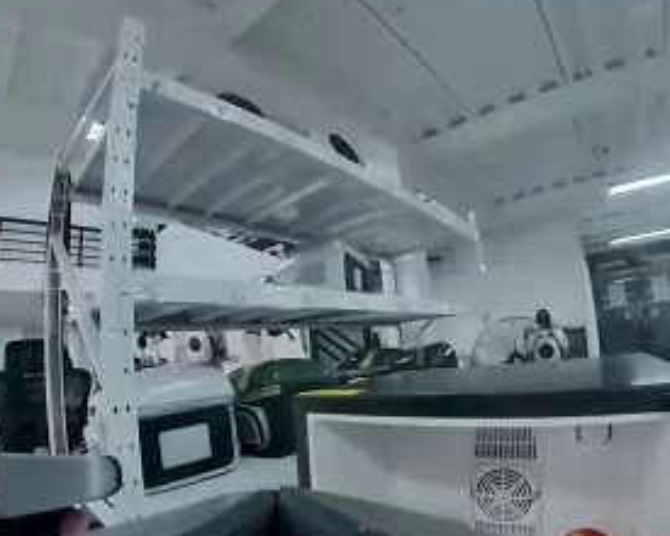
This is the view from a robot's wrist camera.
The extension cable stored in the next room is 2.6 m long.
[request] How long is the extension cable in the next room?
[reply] 2.6 m
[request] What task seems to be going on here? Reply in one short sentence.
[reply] The camera is facing an open white compartment, perhaps to put something in or take something out, but the exact task isn't clear.
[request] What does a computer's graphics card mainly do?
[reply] Renders images for display
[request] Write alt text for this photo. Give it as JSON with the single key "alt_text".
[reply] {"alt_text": "A tilted view of a workshop-like room with white metal shelving on the left and a dark-topped white compartment with a round vent at lower right."}
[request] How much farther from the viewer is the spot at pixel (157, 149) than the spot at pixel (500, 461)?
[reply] around 410 millimetres
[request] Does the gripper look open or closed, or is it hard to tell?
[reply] Hard to tell
